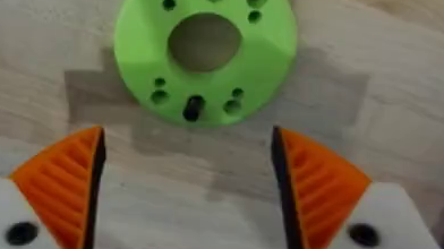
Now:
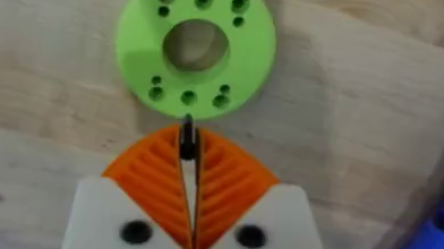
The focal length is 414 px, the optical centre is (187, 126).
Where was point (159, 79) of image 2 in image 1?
[162, 81]
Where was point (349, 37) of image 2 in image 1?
[380, 35]
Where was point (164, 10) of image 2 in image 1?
[170, 3]
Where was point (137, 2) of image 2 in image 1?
out of view
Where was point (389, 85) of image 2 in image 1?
[422, 90]
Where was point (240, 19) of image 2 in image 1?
[257, 14]
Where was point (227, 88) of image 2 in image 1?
[240, 92]
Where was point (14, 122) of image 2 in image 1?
[2, 127]
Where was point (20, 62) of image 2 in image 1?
[8, 60]
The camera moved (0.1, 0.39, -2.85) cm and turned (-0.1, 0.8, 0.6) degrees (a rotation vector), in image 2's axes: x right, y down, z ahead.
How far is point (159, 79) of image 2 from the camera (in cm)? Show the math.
Match in image 1: (162, 81)
Lens distortion: small
Without the rotation = (162, 81) rotated by (0.1, -0.8, -0.6) degrees = (156, 81)
Shift in x = 156 - 159 = -3 px, too small to triangulate
Depth by eye ≈ 24.2 cm
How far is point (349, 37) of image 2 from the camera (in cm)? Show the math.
Match in image 1: (380, 35)
Lens distortion: small
Without the rotation = (380, 35) rotated by (0.1, -0.8, -0.6) degrees = (372, 33)
Shift in x = 372 - 349 = 23 px
Pixels from centre = 372 - 187 = 185 px
Depth = (focal length × move right - pixels from centre × move ahead) / shift = (414 × 0.1 - 185 × (-2.85)) / 23 = (41.4 - (-527.25)) / 23 = 568.65 / 23 = 24.7 cm
